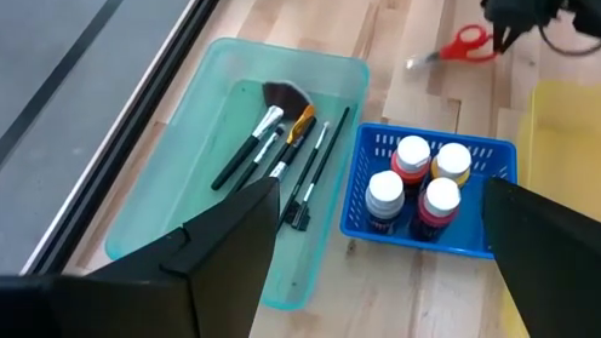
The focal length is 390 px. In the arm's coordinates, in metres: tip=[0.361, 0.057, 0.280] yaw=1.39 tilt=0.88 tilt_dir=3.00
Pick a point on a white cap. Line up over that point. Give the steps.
White cap: at (444, 196)
Spot straight below the gripper: (374, 304)
Offset right in the image ≈ 0.056 m
Offset up in the image ≈ 0.067 m
Image right, in the arm's axes = (cos(yaw), sin(yaw)) = (cos(1.39), sin(1.39)) = (0.180, 0.984)
Image up, in the arm's axes = (-sin(yaw), cos(yaw)) = (-0.984, 0.180)
Move = offset right · image right + offset up · image up = 0.056 · (0.180, 0.984) + 0.067 · (-0.984, 0.180) = (-0.056, 0.067) m
Target = tip + move = (0.361, 0.057) + (-0.056, 0.067) = (0.305, 0.124) m
Distance to move = √((-0.056)² + 0.067²) = 0.087 m
Lined up already (within 0.02 m)? 0.087 ≥ 0.02, so no
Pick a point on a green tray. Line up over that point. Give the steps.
Green tray: at (219, 112)
Spot straight below the gripper: (374, 304)
Offset right in the image ≈ -0.179 m
Offset up in the image ≈ 0.214 m
Image right, in the arm's axes = (cos(yaw), sin(yaw)) = (cos(1.39), sin(1.39)) = (0.180, 0.984)
Image up, in the arm's axes = (-sin(yaw), cos(yaw)) = (-0.984, 0.180)
Move = offset right · image right + offset up · image up = -0.179 · (0.180, 0.984) + 0.214 · (-0.984, 0.180) = (-0.243, -0.138) m
Target = tip + move = (0.361, 0.057) + (-0.243, -0.138) = (0.118, -0.081) m
Distance to move = √((-0.243)² + (-0.138)²) = 0.279 m
Lined up already (within 0.02 m)? 0.279 ≥ 0.02, so no
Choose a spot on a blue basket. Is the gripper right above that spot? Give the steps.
Blue basket: at (462, 239)
Spot straight below the gripper: (374, 304)
Offset right in the image ≈ 0.089 m
Offset up in the image ≈ 0.058 m
Image right, in the arm's axes = (cos(yaw), sin(yaw)) = (cos(1.39), sin(1.39)) = (0.180, 0.984)
Image up, in the arm's axes = (-sin(yaw), cos(yaw)) = (-0.984, 0.180)
Move = offset right · image right + offset up · image up = 0.089 · (0.180, 0.984) + 0.058 · (-0.984, 0.180) = (-0.041, 0.098) m
Target = tip + move = (0.361, 0.057) + (-0.041, 0.098) = (0.320, 0.155) m
Distance to move = √((-0.041)² + 0.098²) = 0.106 m
Lined up (within 0.02 m)? 0.106 ≥ 0.02, so no
